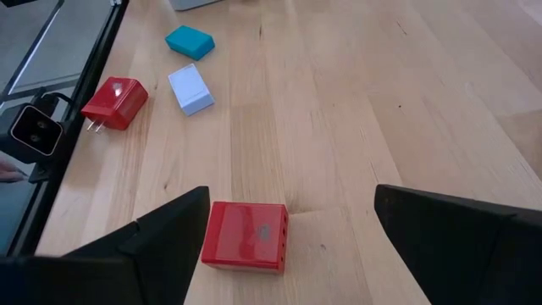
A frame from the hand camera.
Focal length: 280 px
Operator: Estimate the camera's range to the blue block seen at 189,41. I need it in mm. Roughly is fine.
Robot: 358
Operator: Is the breadth of the red plug block seen at 115,102 smaller than 30 mm?
Robot: No
Operator: I'd like the distance from the camera to the red plug block seen at 115,102. I need it in mm. Roughly is fine.
Robot: 299
